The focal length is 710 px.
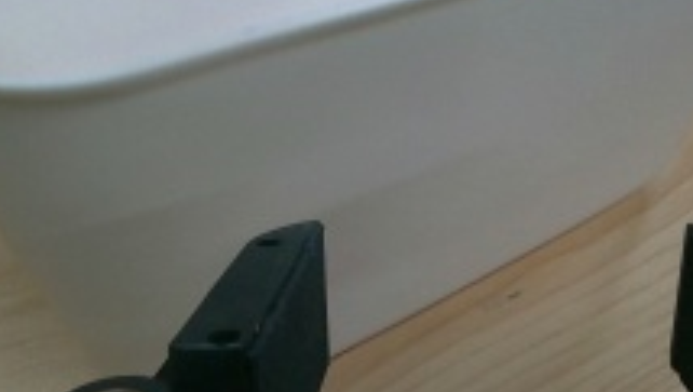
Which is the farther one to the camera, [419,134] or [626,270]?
[626,270]

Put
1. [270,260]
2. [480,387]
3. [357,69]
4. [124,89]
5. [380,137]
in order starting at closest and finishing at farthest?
[270,260]
[124,89]
[357,69]
[380,137]
[480,387]

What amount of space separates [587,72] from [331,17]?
0.301 ft

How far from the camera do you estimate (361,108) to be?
15.3cm

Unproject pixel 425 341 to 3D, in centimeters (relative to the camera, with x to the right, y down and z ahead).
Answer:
(2.9, 5.3, 25.3)

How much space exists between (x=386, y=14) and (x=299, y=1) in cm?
22.4

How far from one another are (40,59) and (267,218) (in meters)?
0.175

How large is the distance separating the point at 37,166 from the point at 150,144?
0.019 m

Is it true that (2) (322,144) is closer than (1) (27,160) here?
No

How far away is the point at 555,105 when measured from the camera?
0.193 meters

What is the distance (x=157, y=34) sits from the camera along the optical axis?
1.056 feet

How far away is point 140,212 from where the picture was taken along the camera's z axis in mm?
145

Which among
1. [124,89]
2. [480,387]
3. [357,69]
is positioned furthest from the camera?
[480,387]

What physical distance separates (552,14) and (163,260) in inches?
4.06

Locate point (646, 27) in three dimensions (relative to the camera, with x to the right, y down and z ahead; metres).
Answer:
(0.083, -0.047, 0.189)

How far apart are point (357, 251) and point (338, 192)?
0.031 m

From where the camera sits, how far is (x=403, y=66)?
0.149m

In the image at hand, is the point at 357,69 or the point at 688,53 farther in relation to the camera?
the point at 688,53

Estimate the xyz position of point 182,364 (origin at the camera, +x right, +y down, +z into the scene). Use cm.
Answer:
(-1.7, 1.7, 7.4)

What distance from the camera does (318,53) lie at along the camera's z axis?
5.30 inches

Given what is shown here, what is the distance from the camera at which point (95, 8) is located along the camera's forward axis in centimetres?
29.9

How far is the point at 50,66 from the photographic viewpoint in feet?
0.989

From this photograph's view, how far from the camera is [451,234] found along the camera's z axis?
22.1 centimetres
